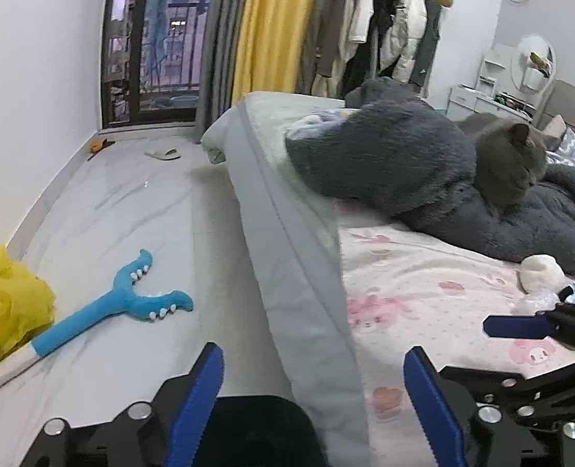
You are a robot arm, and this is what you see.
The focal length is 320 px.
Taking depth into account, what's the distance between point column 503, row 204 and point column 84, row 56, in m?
2.076 m
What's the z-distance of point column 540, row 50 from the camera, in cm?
154.0 cm
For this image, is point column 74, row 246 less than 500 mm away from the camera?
No
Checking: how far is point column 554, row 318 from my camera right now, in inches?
6.3 in
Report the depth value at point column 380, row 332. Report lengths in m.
0.265 m
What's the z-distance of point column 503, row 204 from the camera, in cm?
40.8 cm
